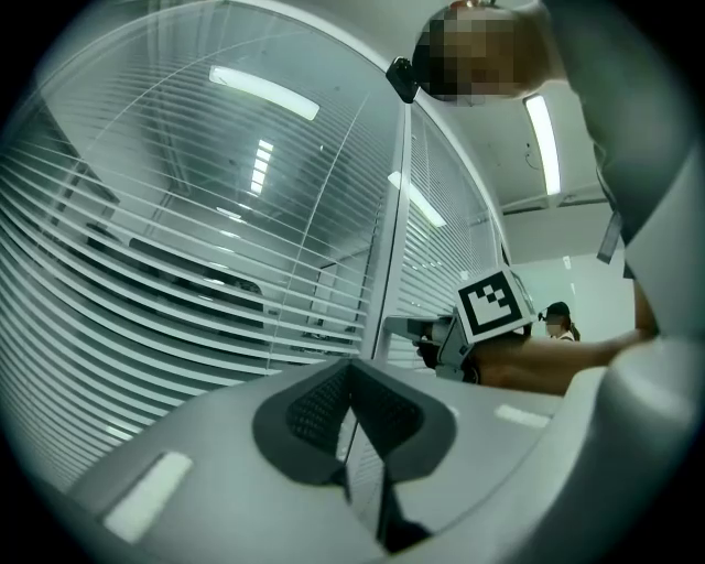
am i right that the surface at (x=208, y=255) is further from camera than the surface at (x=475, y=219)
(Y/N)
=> N.
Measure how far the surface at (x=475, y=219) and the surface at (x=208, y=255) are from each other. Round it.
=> 118 cm.
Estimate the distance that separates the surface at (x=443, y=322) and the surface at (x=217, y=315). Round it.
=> 28 cm.
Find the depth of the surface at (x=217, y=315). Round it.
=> 17 cm.
